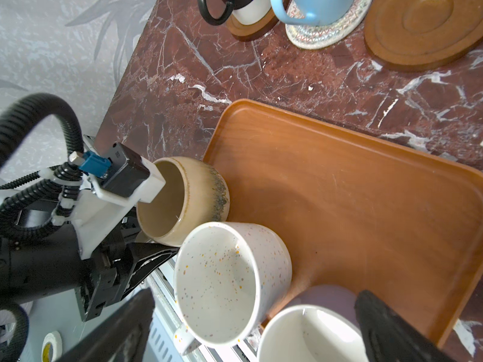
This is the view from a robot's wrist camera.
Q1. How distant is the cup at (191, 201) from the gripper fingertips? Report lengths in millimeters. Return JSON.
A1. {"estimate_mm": 131}

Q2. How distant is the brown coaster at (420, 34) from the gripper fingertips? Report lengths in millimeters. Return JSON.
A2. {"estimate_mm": 275}

